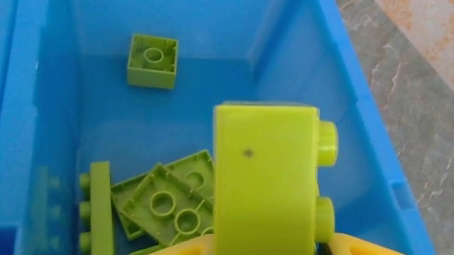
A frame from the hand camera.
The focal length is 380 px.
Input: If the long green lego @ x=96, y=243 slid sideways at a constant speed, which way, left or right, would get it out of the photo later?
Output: Right
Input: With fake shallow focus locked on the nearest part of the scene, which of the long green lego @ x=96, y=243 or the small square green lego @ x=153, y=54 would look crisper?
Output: The long green lego
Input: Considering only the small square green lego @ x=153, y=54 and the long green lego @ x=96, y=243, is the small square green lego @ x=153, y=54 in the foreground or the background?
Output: The background
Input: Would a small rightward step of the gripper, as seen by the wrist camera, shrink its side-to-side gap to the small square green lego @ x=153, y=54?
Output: No
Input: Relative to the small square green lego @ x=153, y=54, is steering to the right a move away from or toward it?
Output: Away from
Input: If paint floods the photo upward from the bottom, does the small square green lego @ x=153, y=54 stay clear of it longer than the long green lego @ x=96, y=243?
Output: Yes
